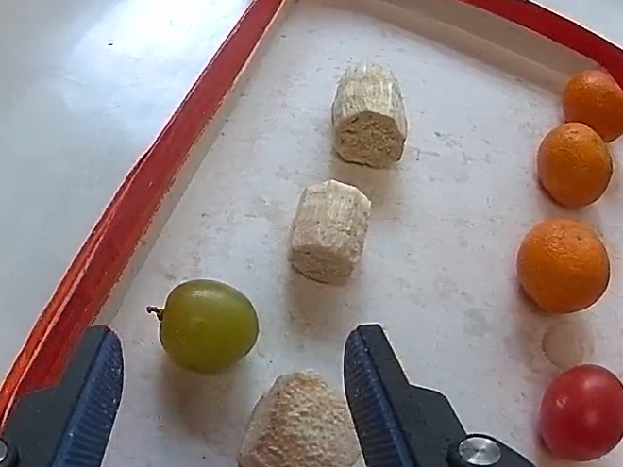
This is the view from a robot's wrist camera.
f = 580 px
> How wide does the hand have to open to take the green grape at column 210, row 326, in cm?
Around 2.7 cm
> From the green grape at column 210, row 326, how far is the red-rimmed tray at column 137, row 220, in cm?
Around 4.1 cm
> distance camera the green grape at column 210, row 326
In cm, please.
Around 15.6 cm
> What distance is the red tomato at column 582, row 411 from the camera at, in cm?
Around 14.3 cm
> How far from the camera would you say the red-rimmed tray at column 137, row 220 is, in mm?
Around 176 mm
